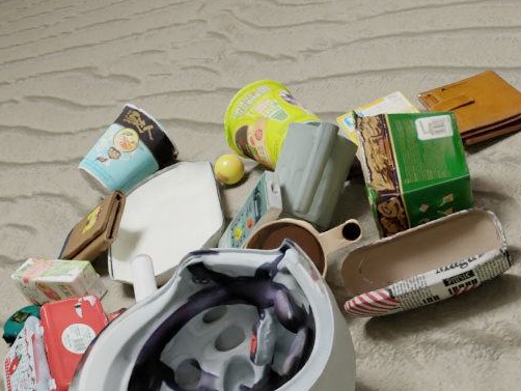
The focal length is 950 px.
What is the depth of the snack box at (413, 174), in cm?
98.9
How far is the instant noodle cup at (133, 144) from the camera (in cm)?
139.4
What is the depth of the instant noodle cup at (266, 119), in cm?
122.8
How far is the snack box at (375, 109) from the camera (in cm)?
112.9
